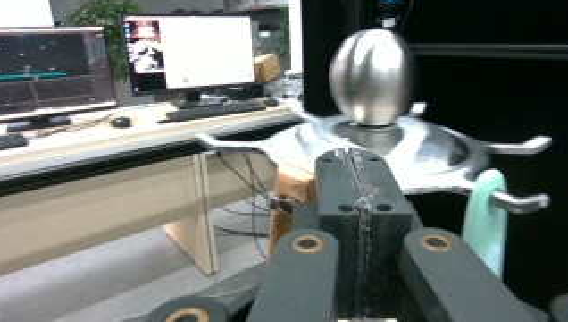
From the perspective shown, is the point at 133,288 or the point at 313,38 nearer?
the point at 313,38

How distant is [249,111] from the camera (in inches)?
69.76

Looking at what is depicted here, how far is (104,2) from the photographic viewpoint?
351.2 cm

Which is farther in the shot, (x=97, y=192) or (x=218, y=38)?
(x=218, y=38)

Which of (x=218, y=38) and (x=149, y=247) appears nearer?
(x=218, y=38)

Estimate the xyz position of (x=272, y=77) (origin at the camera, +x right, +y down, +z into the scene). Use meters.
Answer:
(-0.060, -0.465, 2.172)

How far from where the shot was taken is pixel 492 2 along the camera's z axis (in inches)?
43.03

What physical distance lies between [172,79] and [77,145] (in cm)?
59.4

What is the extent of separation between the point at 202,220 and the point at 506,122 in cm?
131.9

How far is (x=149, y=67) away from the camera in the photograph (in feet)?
5.703

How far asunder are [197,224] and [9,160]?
0.821 metres

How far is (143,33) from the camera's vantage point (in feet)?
5.548

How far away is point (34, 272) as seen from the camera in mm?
1995

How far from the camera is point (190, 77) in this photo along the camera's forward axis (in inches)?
73.31

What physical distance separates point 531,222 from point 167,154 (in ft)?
3.553

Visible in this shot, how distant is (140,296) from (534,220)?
5.265 ft

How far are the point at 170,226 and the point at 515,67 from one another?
1.867 metres

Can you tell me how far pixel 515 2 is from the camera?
1044mm

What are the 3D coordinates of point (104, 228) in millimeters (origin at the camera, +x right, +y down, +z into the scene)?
(-680, 254, 1540)

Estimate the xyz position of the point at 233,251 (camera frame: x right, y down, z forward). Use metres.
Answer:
(-0.261, 0.470, 2.064)

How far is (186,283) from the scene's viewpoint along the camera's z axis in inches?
73.02

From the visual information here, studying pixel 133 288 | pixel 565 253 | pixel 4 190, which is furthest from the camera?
pixel 133 288

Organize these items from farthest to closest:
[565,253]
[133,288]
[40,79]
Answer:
[133,288], [40,79], [565,253]
